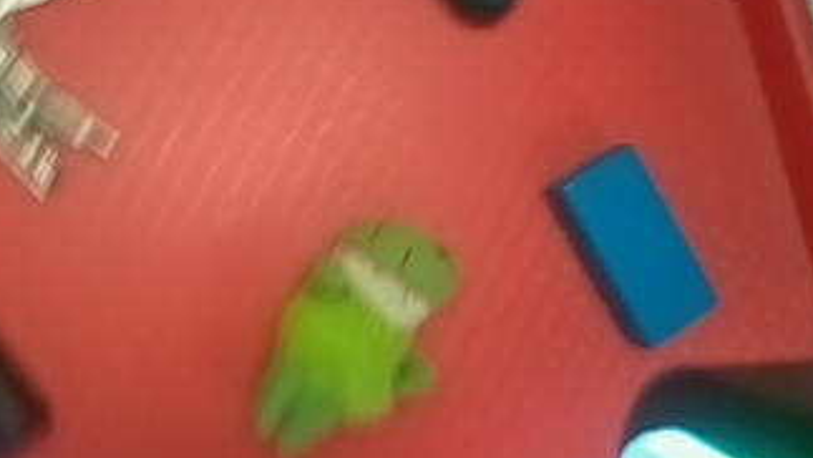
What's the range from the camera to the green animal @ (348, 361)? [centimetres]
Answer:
23.2
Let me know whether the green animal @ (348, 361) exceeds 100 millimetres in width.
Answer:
Nope
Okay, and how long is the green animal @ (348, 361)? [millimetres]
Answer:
62
